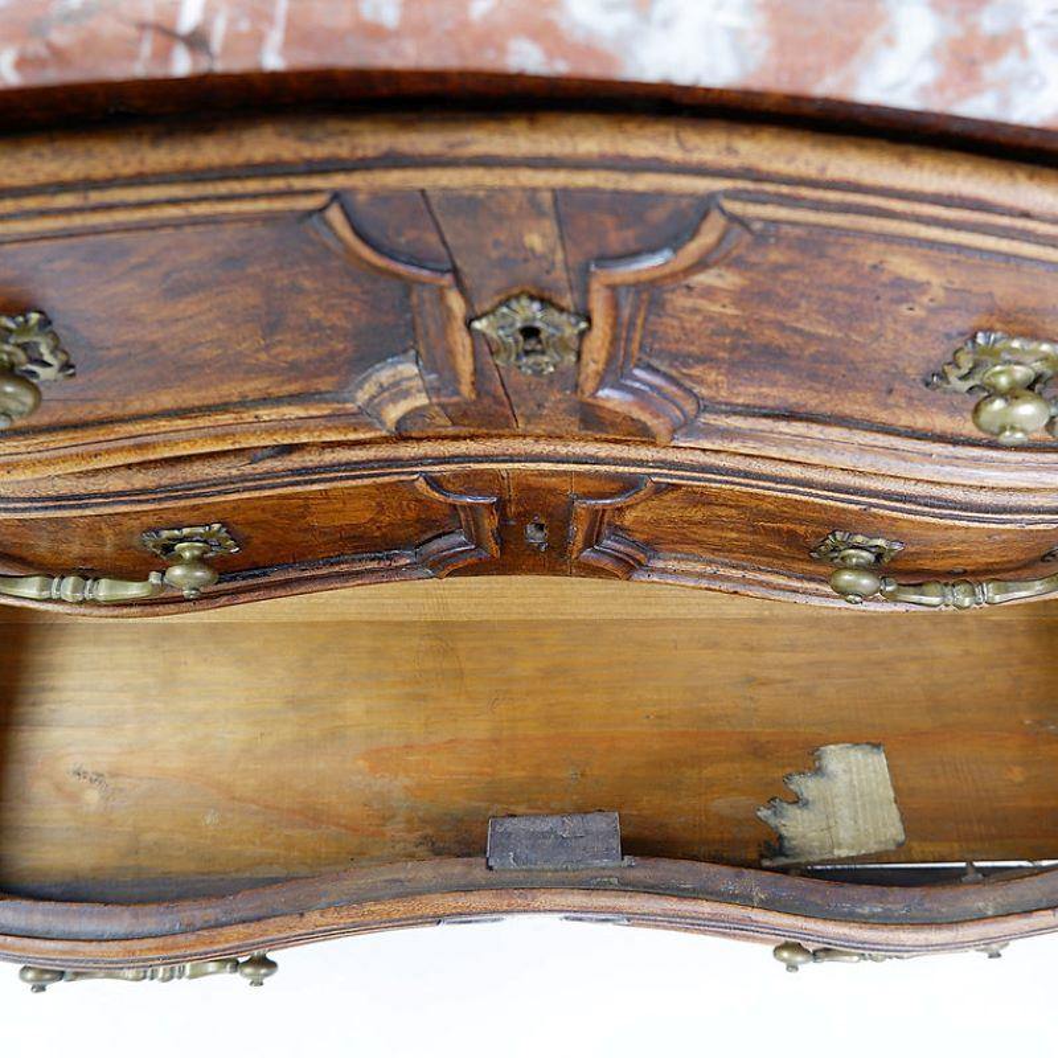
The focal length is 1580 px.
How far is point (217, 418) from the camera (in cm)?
70.6
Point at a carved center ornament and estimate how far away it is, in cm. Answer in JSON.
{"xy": [532, 333], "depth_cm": 65.4}
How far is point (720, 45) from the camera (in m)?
0.55
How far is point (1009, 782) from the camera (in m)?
1.00
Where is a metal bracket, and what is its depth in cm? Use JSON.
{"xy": [554, 843], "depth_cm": 90.4}
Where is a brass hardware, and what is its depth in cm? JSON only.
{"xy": [172, 972], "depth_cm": 92.9}
